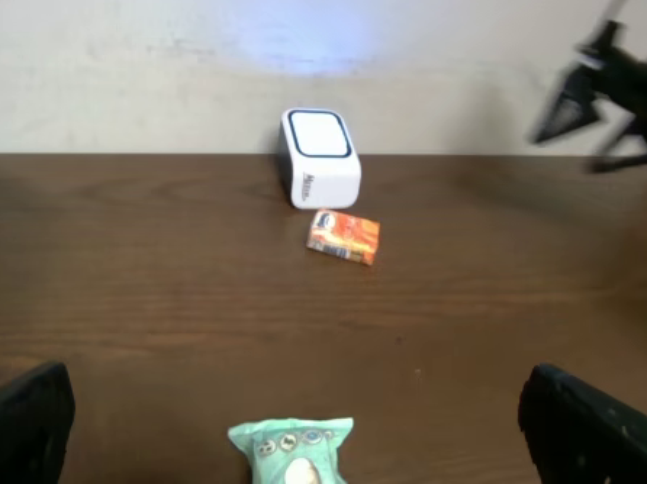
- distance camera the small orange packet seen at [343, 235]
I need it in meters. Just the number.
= 0.53
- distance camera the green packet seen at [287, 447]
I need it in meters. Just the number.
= 0.30
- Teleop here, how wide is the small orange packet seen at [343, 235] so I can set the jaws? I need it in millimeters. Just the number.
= 78
